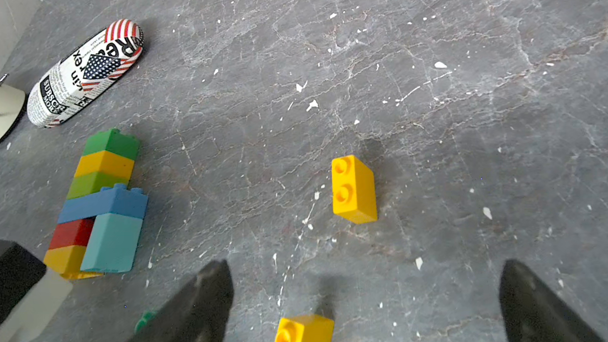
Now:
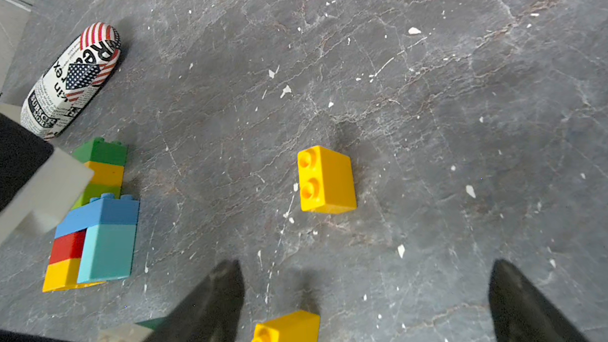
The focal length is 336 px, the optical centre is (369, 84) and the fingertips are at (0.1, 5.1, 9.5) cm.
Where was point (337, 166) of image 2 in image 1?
[365, 177]
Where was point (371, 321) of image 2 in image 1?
[386, 328]
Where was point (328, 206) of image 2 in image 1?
[357, 212]
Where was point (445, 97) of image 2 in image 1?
[466, 126]
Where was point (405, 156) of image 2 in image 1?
[427, 176]
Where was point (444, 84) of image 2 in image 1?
[466, 115]
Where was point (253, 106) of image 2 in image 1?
[277, 115]
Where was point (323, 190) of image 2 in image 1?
[356, 197]
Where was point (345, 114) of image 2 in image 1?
[370, 132]
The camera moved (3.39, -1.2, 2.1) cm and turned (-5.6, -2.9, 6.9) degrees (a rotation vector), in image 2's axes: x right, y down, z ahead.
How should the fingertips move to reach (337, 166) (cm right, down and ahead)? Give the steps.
Match in image 1: (365, 177)
Lens distortion: small
With the camera's turn undone = (365, 177) rotated by (5.6, 2.9, -6.9) degrees = (391, 141)
Parallax in x = 391 - 337 = 54 px
Pixels from centre = 391 - 369 = 22 px
Depth = (focal length · move right - pixels from centre · move ahead) / parallax = (336 · 3.39 - 22 · 2.1) / 54 = (1139.04 - 46.2) / 54 = 1092.84 / 54 = 20.2 cm
Right of the camera ≈ -2.0 cm
Down from the camera ≈ 4.6 cm
From the fingertips = (right, down, depth) - fingertips = (-2.0, 4.6, 20.2) - (0.1, 5.1, 9.5) = (-2.1, -0.5, 10.7) cm
Between the fingers? no
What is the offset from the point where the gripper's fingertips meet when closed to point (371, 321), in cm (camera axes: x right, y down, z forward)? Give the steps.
Match in image 1: (386, 328)
Lens distortion: small
With the camera's turn undone = (386, 328) rotated by (5.6, 2.9, -6.9) degrees = (427, 278)
Parallax in x = 427 - 371 = 56 px
Pixels from centre = 427 - 369 = 58 px
Depth = (focal length · move right - pixels from centre · move ahead) / parallax = (336 · 3.39 - 58 · 2.1) / 56 = (1139.04 - 121.8) / 56 = 1017.24 / 56 = 18.2 cm
Right of the camera ≈ 0.1 cm
Down from the camera ≈ 12.0 cm
From the fingertips = (right, down, depth) - fingertips = (0.1, 12.0, 18.2) - (0.1, 5.1, 9.5) = (0.0, 6.9, 8.7) cm
Between the fingers? no
